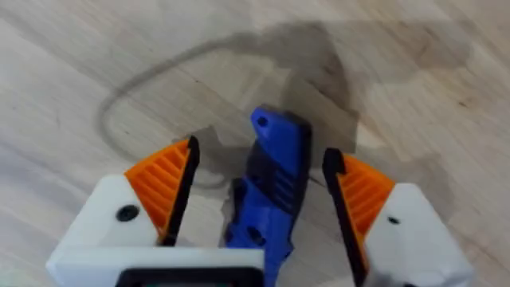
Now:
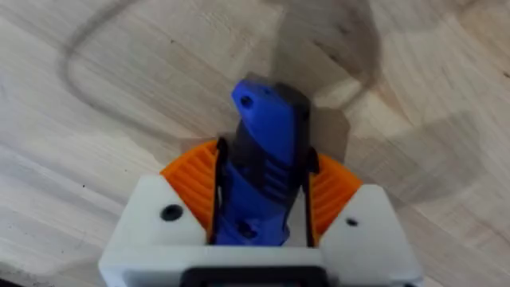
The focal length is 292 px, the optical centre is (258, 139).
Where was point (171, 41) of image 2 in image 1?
[196, 81]
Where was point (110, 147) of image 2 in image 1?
hidden
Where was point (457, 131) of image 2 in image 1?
[430, 151]
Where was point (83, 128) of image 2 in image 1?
[118, 153]
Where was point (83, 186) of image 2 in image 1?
hidden
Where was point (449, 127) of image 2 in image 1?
[423, 148]
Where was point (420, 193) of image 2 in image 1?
hidden
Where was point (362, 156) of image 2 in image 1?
hidden
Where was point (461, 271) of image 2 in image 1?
out of view
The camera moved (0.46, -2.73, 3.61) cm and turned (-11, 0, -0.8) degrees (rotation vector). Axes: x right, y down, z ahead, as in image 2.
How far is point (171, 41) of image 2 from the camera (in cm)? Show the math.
In image 1: (196, 81)
Lens distortion: small
Corrected for the turn = (196, 81) rotated by (11, 0, 0.8) degrees = (194, 19)
Parallax in x = 194 - 171 = 23 px
Pixels from centre = 194 - 258 = -64 px
Depth = (focal length * move right - pixels from centre * move ahead) / parallax = (292 * 0.46 - (-64) * 3.61) / 23 = (134.32 - (-231.04)) / 23 = 365.36 / 23 = 15.9 cm
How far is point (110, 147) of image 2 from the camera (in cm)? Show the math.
In image 1: hidden, so can't triangulate
Depth ≈ 19.9 cm
